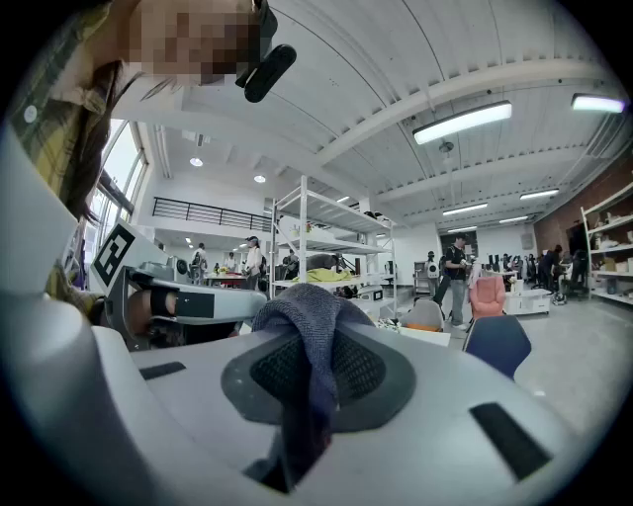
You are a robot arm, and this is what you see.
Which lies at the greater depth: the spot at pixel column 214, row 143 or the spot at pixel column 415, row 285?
The spot at pixel column 415, row 285.
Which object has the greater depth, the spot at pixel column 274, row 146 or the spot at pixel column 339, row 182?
The spot at pixel column 339, row 182.
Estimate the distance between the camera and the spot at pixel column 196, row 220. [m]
~5.59 m.
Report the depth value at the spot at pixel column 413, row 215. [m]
~4.69 m.
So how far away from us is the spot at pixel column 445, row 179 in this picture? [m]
~2.34 m.
